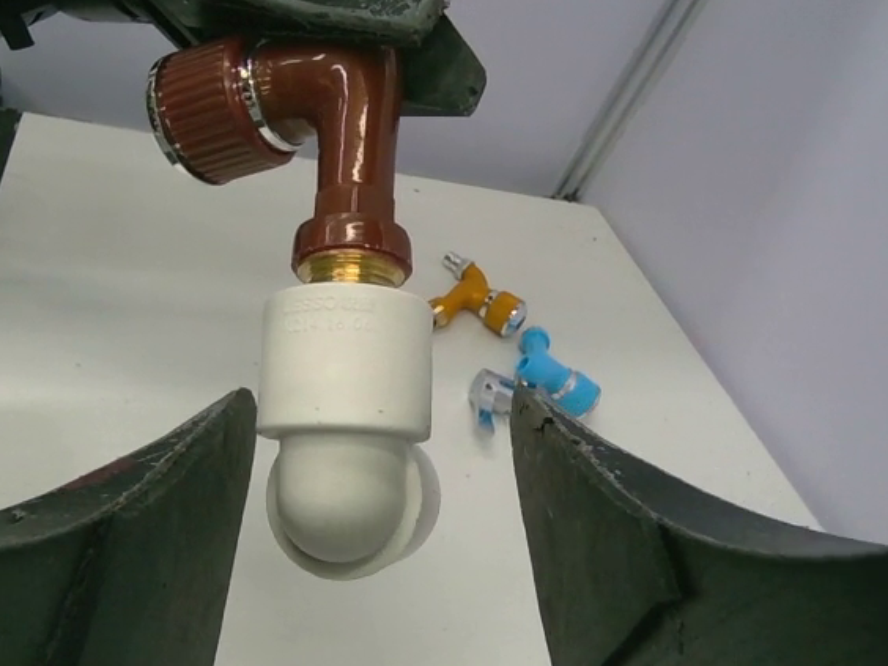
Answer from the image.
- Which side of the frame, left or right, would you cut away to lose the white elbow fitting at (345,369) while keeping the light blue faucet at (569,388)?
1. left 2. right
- 1
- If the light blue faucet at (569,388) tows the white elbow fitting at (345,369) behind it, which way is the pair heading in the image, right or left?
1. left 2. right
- 2
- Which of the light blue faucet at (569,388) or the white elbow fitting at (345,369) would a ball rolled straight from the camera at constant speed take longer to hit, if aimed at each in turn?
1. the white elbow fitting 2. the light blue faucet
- 2
